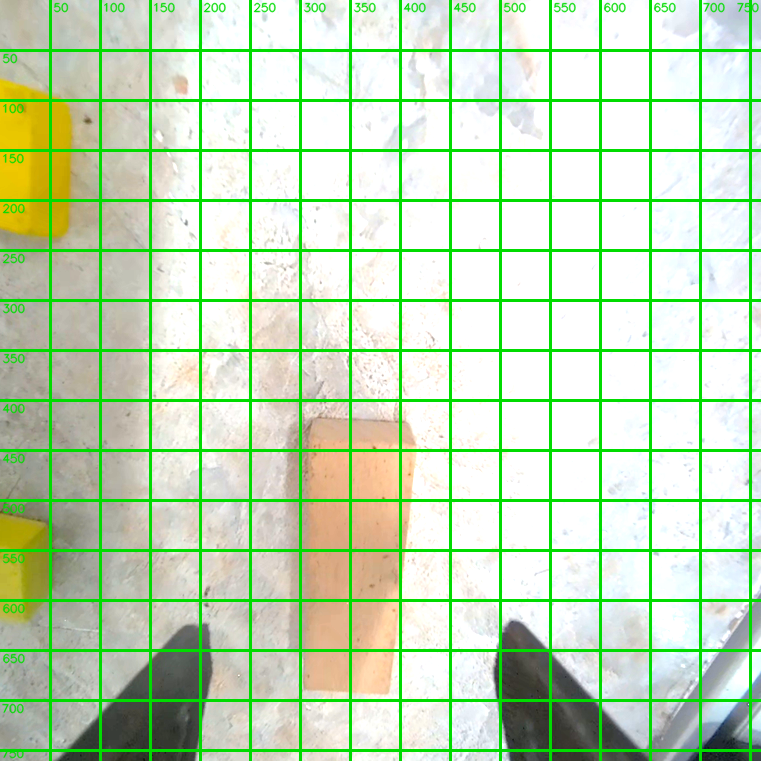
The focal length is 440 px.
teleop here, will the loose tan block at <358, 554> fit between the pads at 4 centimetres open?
Yes.
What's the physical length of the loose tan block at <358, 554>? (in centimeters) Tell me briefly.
Best guess, 9 centimetres.
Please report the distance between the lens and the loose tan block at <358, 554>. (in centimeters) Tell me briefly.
It's about 13 centimetres away.
